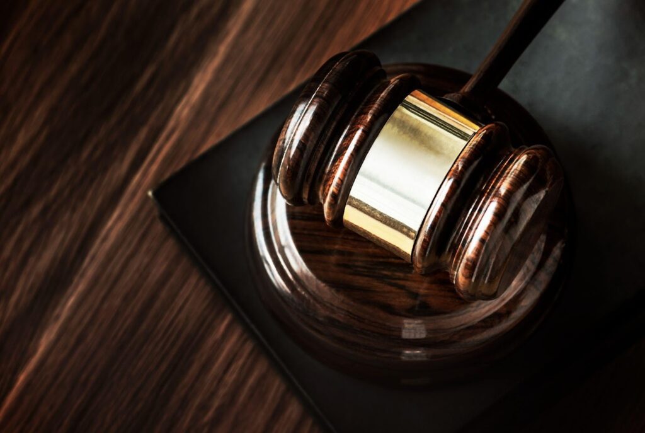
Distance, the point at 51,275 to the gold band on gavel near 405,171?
My estimate is 191 mm.

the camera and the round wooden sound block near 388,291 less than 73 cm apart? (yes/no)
Yes

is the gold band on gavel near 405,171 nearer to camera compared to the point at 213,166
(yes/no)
Yes

